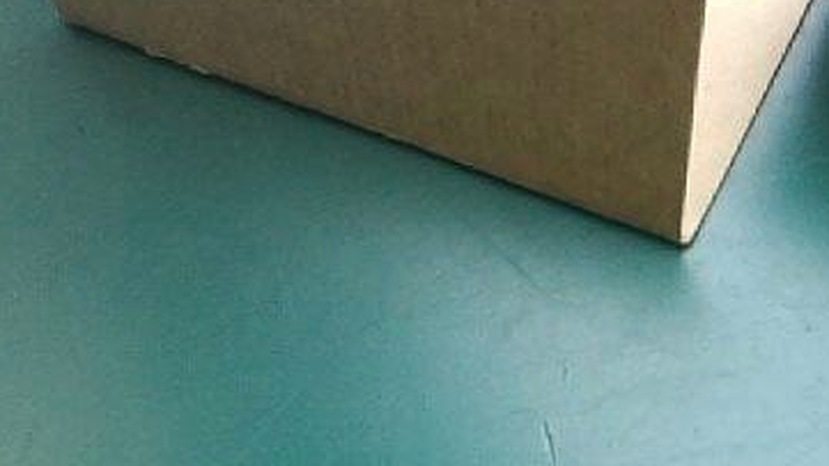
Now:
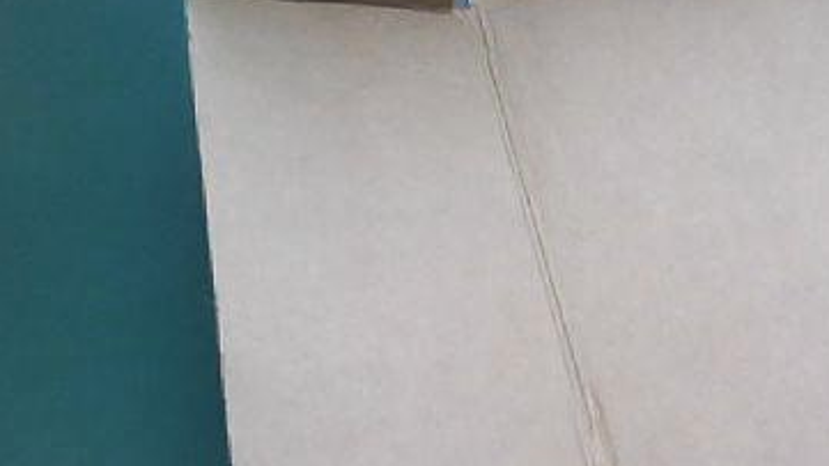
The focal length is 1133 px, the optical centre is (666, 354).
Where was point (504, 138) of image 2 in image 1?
out of view
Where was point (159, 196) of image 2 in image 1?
out of view
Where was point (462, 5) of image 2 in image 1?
out of view
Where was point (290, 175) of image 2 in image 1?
out of view
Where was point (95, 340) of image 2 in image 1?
out of view
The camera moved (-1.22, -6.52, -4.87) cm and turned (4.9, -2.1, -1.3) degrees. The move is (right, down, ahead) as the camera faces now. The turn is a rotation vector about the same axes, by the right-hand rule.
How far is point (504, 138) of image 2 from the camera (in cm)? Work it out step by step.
Match in image 1: out of view, so can't triangulate
Depth ~ 40.7 cm
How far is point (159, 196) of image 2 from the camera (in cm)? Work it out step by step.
Match in image 1: out of view, so can't triangulate
Depth ~ 40.5 cm
